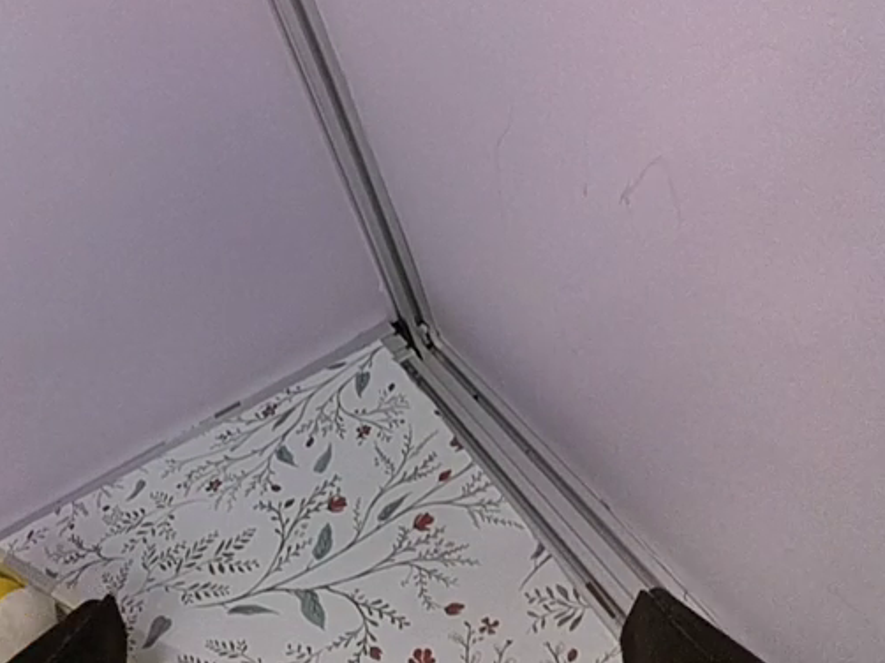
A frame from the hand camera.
Identify whether the green leaf at 321,547 is left or right of the gripper in the image. Tell me briefly.
Answer:
With respect to the fingers, the green leaf at 321,547 is located on the left.
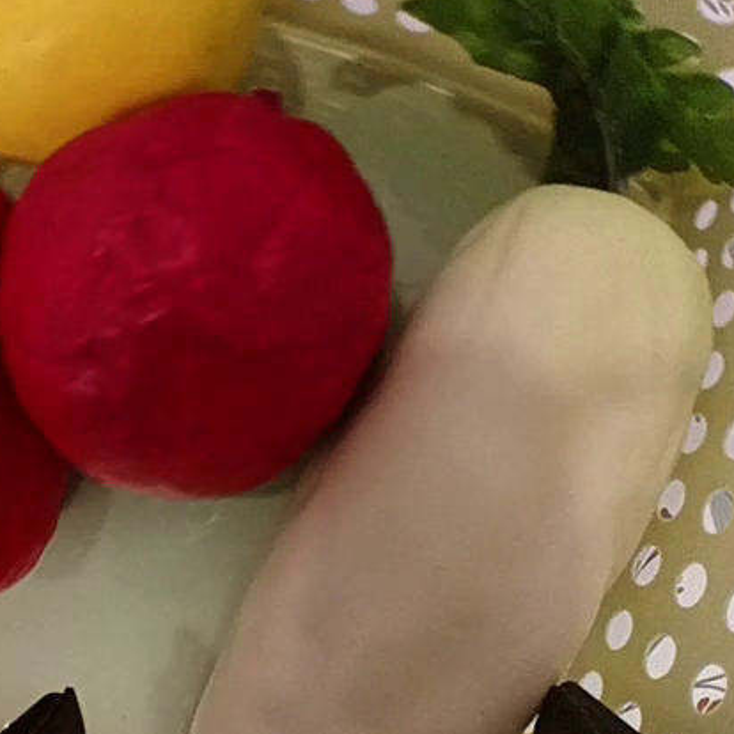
Identify whether the white radish is left or right of the gripper in the image. Tell me briefly.
Answer:
With respect to the fingers, the white radish is located on the right.
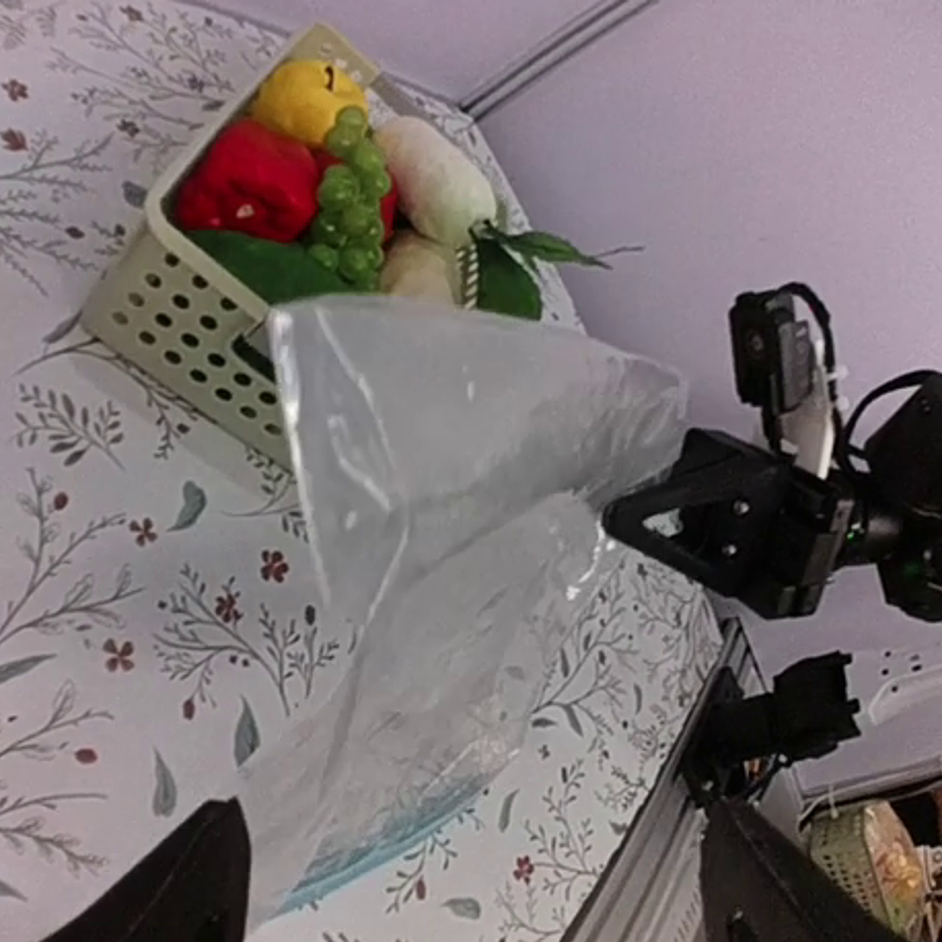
Identify whether the white radish at 445,190 is left or right of the gripper in the image. Tell me briefly.
Answer:
With respect to the fingers, the white radish at 445,190 is located on the left.
